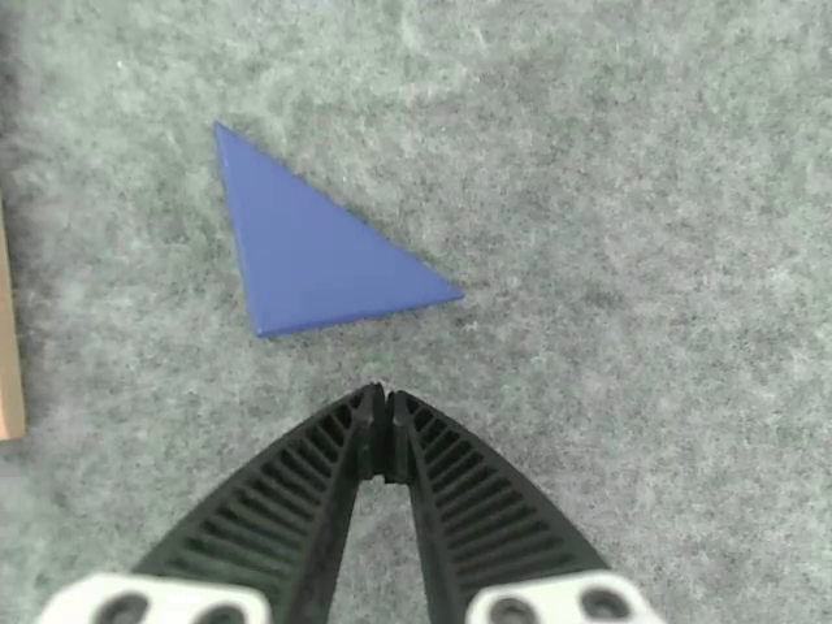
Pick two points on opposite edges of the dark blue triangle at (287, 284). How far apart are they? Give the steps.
Physical span ~ 3.3 cm
Edges: (255, 331), (341, 207)
Span in pixels = sqrt((341 - 255)**2 + (331 - 207)**2) = 151 px
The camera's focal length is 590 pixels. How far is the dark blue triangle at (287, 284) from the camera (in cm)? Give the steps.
Depth = focal length * physical span / span in pixels = 590 * 3.3 / 151 = 12.9 cm
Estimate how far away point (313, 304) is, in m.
0.13
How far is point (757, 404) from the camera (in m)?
0.15
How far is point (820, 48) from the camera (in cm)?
16.5
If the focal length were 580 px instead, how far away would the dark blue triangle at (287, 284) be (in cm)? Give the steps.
Depth = focal length * physical span / span in pixels = 580 * 3.3 / 151 = 12.7 cm
